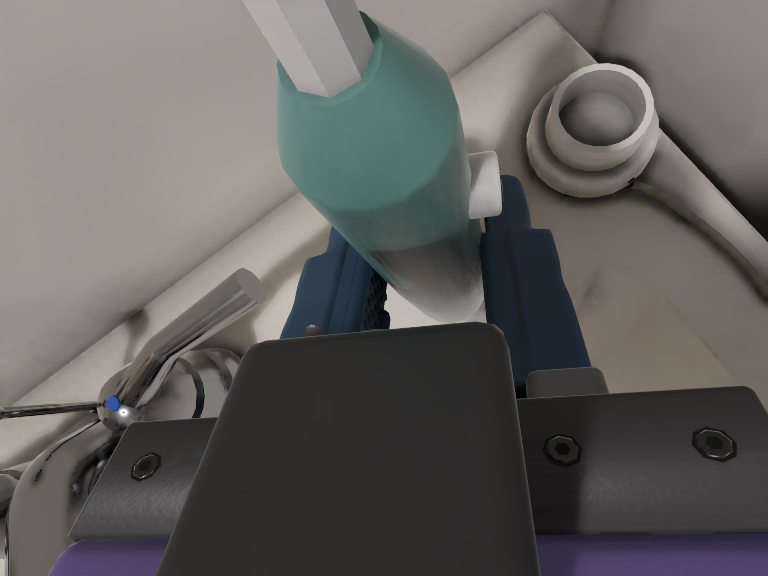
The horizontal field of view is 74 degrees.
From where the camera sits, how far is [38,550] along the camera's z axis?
19.1 cm

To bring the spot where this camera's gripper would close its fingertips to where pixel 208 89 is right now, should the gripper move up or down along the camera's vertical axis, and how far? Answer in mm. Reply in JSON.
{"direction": "up", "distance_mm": 54}

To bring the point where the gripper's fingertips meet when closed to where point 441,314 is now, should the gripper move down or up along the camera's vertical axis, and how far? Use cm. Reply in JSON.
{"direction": "down", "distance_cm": 2.8}

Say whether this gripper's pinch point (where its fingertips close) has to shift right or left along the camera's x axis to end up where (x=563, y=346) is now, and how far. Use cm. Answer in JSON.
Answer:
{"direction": "right", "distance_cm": 1.7}

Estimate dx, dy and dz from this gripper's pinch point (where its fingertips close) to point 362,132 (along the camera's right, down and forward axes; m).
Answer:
(-0.017, 0.002, -0.100)

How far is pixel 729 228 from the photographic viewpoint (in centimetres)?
23.6

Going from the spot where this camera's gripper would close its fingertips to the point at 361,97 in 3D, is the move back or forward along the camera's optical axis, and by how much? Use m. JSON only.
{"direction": "back", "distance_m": 0.103}

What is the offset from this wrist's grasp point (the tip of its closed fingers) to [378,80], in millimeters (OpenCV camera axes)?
(-16, -3, -103)

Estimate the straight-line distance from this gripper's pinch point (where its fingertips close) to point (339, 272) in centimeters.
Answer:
4.6

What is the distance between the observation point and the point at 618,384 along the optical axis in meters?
0.269

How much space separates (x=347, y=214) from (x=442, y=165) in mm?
14

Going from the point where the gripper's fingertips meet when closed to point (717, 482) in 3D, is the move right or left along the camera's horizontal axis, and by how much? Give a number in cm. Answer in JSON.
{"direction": "right", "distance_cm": 2.3}

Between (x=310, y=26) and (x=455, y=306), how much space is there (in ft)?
0.387

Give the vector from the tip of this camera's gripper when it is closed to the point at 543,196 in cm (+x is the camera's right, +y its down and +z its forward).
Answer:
(6.6, -2.7, 10.0)

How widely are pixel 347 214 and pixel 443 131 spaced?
17 mm

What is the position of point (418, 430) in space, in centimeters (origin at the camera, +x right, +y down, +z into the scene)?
(0.3, 1.3, 4.6)

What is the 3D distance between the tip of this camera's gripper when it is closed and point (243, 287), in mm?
75

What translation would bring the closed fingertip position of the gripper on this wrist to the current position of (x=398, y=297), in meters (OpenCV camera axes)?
(-0.007, 0.024, 0.108)

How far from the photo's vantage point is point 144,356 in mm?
200

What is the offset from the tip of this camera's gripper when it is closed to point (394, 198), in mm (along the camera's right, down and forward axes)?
(-14, 8, -91)
